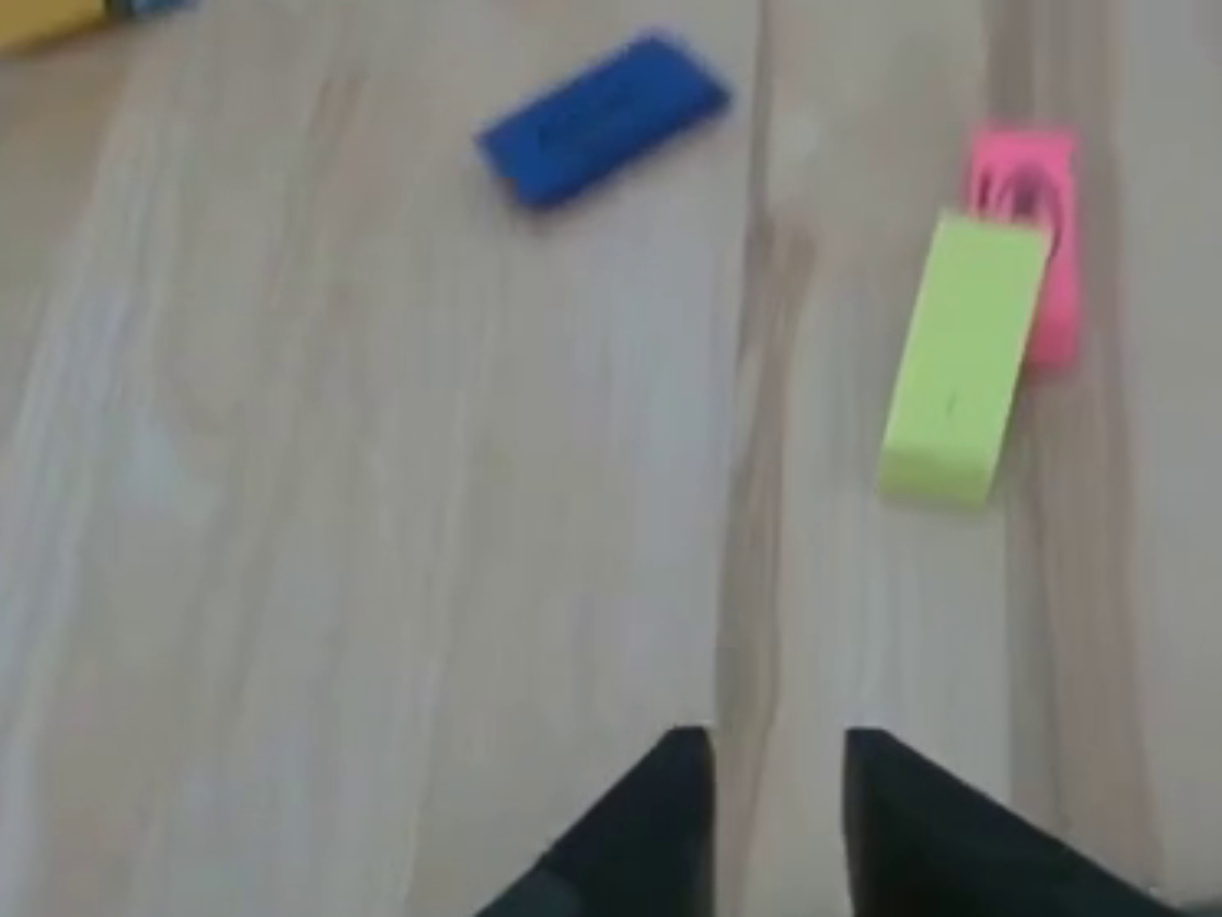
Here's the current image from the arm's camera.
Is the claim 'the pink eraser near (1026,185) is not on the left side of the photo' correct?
Yes.
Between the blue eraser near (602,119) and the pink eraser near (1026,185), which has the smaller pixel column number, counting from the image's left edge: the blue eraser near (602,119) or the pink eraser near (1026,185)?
The blue eraser.
